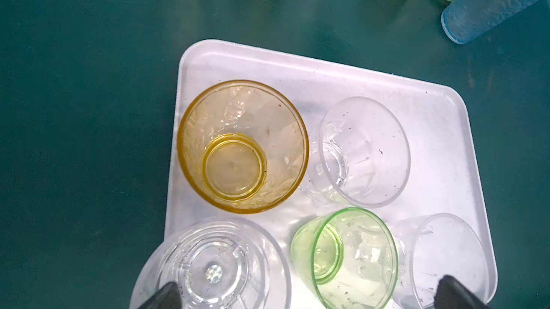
The short green tumbler seen at column 341, row 263 is the goal: which vertical direction on screen gets the orange tumbler seen at column 242, row 147 there? Format: JSON

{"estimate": "down"}

In the picture, would the short green tumbler seen at column 341, row 263 be moved right or left to get to the orange tumbler seen at column 242, row 147? Format: JSON

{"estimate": "left"}

moving the gripper 0.1 m forward: do the fingertips end up past the orange tumbler seen at column 242, row 147? Format: JSON

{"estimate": false}

